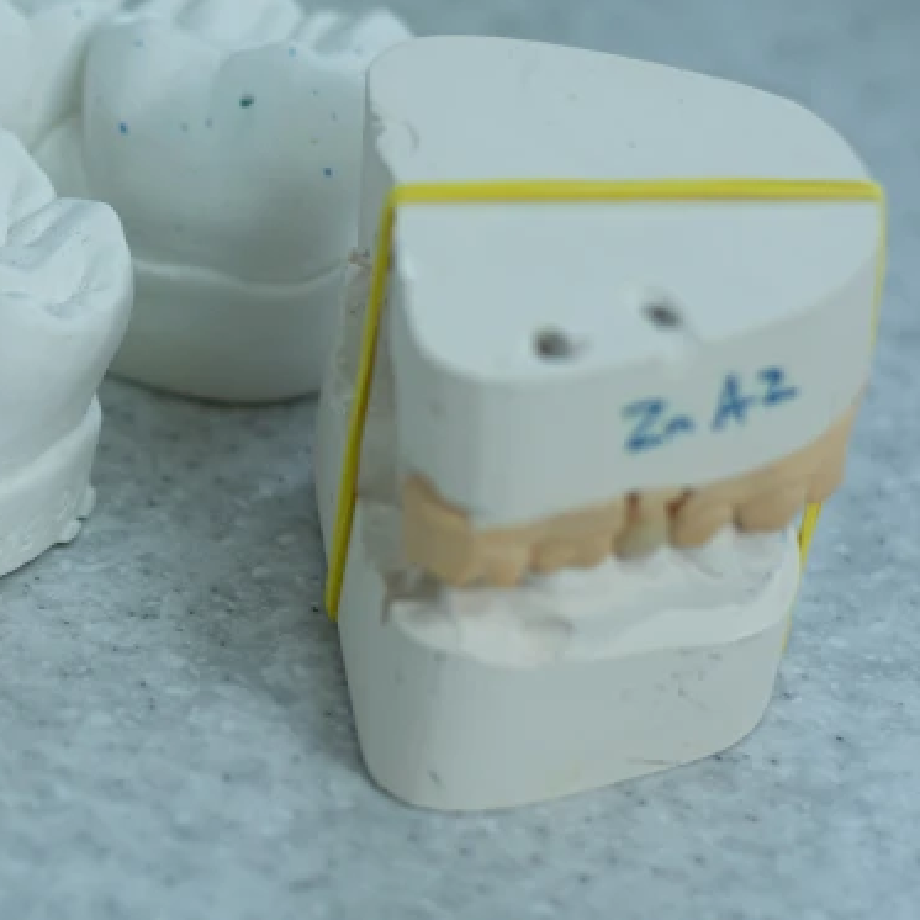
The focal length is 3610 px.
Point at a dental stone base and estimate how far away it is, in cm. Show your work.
Position in the image: (553, 664)
Endpoints: (346, 664), (780, 659)
Size in the image = √((780 − 346)² + (664 − 659)²) = 434 px
Actual size ≈ 5.0 cm
Distance = focal length × actual size / size in the image = 3610 × 5.0 / 434 = 41.6 cm
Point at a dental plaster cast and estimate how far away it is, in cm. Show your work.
Position in the image: (583, 423)
Endpoints: (524, 800), (635, 60)
Size in the image = √((635 − 524)² + (800 − 60)²) = 748 px
Actual size ≈ 8.4 cm
Distance = focal length × actual size / size in the image = 3610 × 8.4 / 748 = 40.5 cm
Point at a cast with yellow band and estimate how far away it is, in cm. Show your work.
Position in the image: (556, 196)
Endpoints: (353, 403), (871, 181)
Size in the image = √((871 − 353)² + (403 − 181)²) = 564 px
Actual size ≈ 6.4 cm
Distance = focal length × actual size / size in the image = 3610 × 6.4 / 564 = 41.0 cm
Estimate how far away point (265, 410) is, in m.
0.491
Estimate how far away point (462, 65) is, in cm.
43.7
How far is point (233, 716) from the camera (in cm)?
42.9
